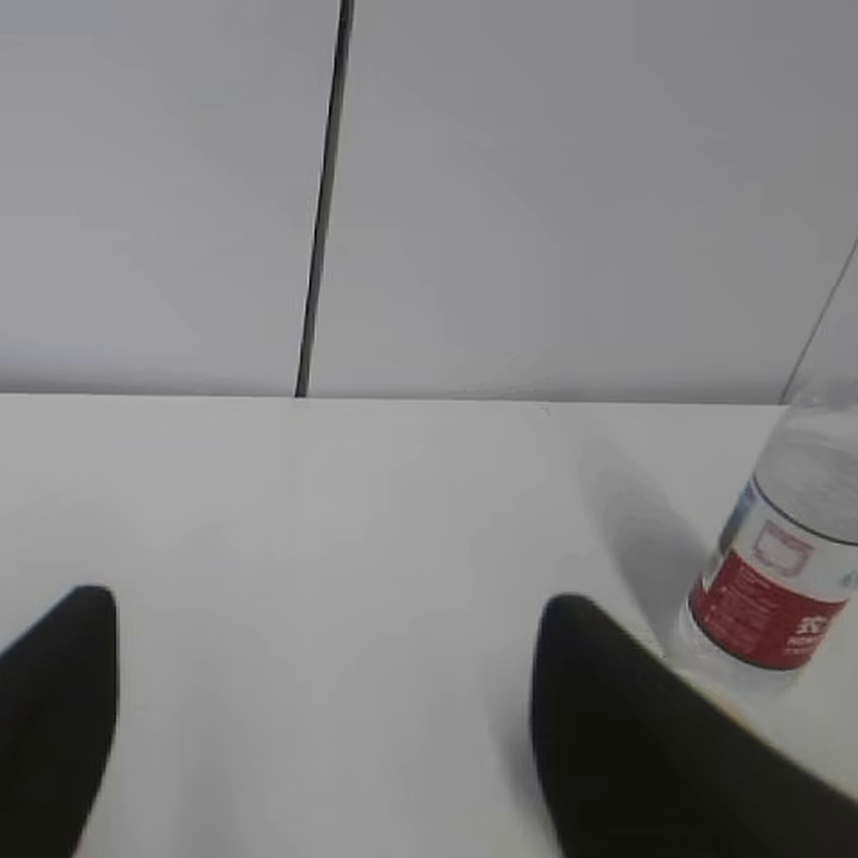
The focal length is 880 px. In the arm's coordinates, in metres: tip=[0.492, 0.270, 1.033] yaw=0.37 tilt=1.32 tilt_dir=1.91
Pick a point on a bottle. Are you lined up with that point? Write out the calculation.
Bottle: pixel (803, 537)
Where the gripper would land if lowered vertically: below the image
Error right in the image ≈ 0.228 m
Error up in the image ≈ 0.206 m
Image right, in the arm's axes = (cos(yaw), sin(yaw)) = (cos(0.37), sin(0.37)) = (0.932, 0.362)
Image up, in the arm's axes = (-sin(yaw), cos(yaw)) = (-0.362, 0.932)
Move = error right * image right + error up * image up = 0.228 * (0.932, 0.362) + 0.206 * (-0.362, 0.932) = (0.138, 0.275) m
Goal = tip + move = (0.492, 0.270) + (0.138, 0.275) = (0.630, 0.545) m
Distance to move = sqrt(0.138^2 + 0.275^2) = 0.308 m
Lined up (within 0.02 m)? 0.308 >= 0.02, so no
